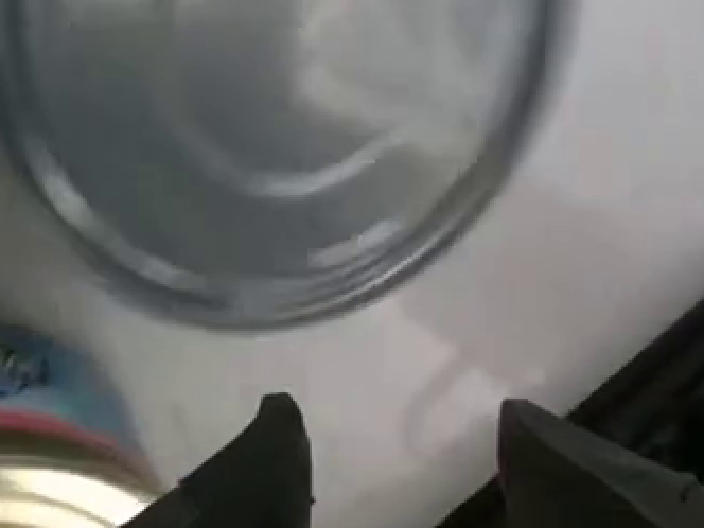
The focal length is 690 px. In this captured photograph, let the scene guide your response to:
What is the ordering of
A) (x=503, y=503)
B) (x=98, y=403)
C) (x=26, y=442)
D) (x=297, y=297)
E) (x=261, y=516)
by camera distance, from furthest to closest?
1. (x=503, y=503)
2. (x=297, y=297)
3. (x=98, y=403)
4. (x=26, y=442)
5. (x=261, y=516)

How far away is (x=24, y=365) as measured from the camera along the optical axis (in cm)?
11.9

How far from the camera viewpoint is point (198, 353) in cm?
14.9

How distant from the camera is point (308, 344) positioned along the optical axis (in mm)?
163

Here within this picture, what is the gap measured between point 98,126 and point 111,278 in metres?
0.030

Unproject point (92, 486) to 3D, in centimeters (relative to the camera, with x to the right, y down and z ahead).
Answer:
(-4.1, 3.5, 10.7)

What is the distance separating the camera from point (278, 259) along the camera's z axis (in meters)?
0.148

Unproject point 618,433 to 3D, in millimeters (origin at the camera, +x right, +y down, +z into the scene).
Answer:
(86, 55, 219)

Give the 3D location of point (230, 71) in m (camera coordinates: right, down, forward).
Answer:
(-0.022, -0.034, 0.126)

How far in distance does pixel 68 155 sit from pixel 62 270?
0.022 metres

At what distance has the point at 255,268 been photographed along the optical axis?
0.147 metres

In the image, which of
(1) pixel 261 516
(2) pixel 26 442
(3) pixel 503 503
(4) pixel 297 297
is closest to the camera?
(1) pixel 261 516

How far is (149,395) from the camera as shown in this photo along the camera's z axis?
0.148 meters

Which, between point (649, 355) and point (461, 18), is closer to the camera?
point (461, 18)

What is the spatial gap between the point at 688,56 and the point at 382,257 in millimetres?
96

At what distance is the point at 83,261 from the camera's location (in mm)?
128

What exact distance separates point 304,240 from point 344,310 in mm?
23

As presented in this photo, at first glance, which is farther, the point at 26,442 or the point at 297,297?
the point at 297,297

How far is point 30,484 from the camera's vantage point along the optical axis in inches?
3.94

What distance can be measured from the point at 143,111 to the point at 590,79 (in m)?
0.105

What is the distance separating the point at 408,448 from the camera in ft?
0.647

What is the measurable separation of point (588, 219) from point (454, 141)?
55 mm
